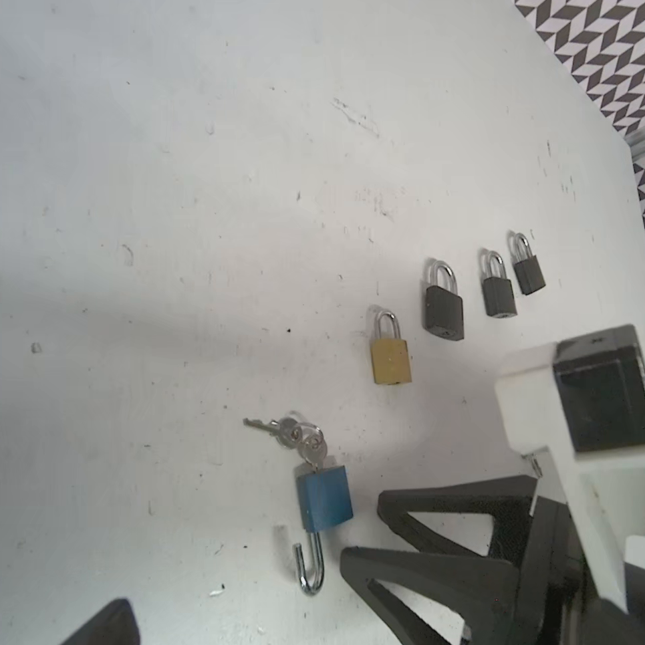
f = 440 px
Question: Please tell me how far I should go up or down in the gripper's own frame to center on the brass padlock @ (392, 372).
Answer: It's 1.3 inches down.

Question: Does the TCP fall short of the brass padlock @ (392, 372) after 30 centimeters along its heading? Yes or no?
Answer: no

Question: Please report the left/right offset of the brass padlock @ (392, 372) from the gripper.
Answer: Looks like 1.1 inches to the right.

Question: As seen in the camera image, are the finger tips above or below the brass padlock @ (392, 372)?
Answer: In the camera image, the finger tips are below the brass padlock @ (392, 372).

